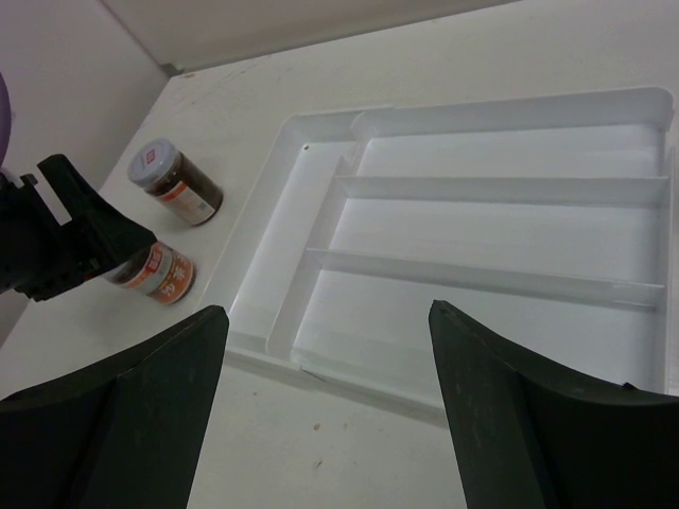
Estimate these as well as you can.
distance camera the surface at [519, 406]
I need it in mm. ~74 millimetres
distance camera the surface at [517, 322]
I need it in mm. ~299 millimetres
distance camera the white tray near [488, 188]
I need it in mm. ~350 millimetres
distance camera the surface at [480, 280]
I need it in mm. ~323 millimetres
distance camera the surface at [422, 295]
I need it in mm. ~340 millimetres
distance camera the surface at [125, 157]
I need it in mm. ~703 millimetres
